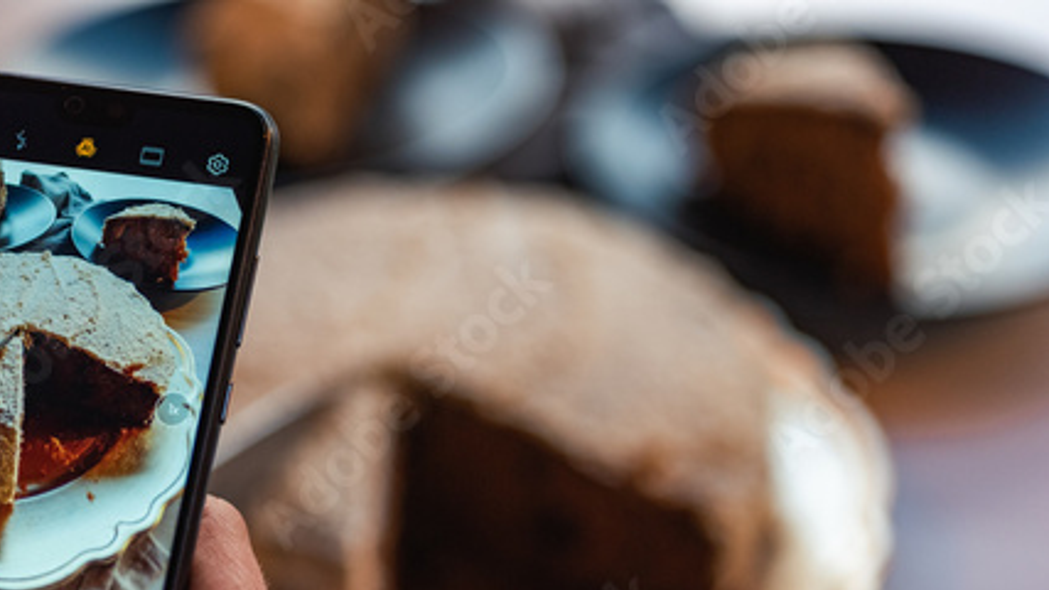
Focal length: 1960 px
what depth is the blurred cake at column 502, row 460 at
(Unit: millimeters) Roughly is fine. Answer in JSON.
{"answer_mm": 699}
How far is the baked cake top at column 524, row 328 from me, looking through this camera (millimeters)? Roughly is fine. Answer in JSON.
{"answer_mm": 676}
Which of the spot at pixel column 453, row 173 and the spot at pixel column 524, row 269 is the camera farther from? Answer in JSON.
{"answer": "spot at pixel column 453, row 173"}
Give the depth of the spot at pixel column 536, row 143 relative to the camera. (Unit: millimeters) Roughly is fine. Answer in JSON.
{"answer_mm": 885}
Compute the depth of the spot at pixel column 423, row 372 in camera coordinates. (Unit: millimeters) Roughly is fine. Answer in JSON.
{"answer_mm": 670}
